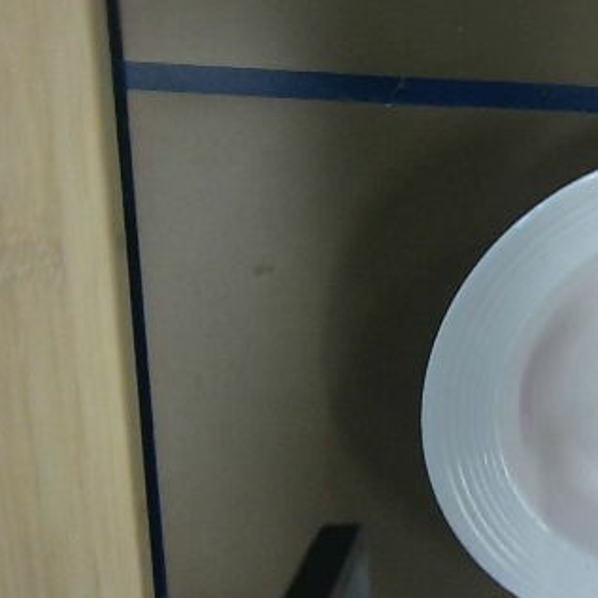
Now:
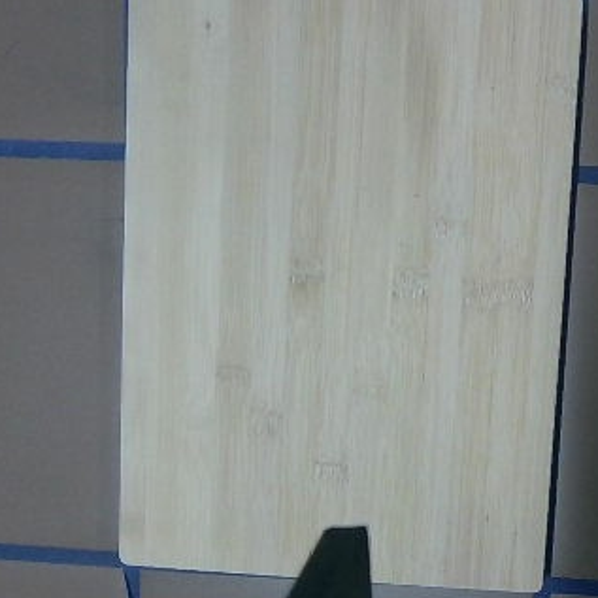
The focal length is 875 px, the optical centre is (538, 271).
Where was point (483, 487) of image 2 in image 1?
[40, 518]
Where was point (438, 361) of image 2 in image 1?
out of view
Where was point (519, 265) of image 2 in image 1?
[38, 219]
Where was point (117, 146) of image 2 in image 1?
out of view
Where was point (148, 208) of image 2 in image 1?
out of view
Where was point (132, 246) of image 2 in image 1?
out of view
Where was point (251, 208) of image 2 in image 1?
out of view
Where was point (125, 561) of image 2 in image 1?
out of view
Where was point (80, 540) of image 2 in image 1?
out of view
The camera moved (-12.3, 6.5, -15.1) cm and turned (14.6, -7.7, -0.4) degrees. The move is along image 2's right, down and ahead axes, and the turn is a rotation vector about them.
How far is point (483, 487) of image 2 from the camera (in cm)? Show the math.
In image 1: (40, 518)
Lens distortion: small
Without the rotation = (40, 518) rotated by (-14.6, 7.7, 0.4) degrees = (139, 753)
Shift in x = 139 − 483 = -344 px
Pixels from centre = 139 − 538 = -399 px
Depth = (focal length × move right − pixels from centre × move ahead) / shift = (875 × (-12.3) − (-399) × (-15.1)) / (-344) = (-10762.5 − 6024.9) / (-344) = -16787.4 / (-344) = 48.8 cm
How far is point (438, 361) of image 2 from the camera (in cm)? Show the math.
In image 1: out of view, so can't triangulate
Estimated depth ≈ 48.1 cm
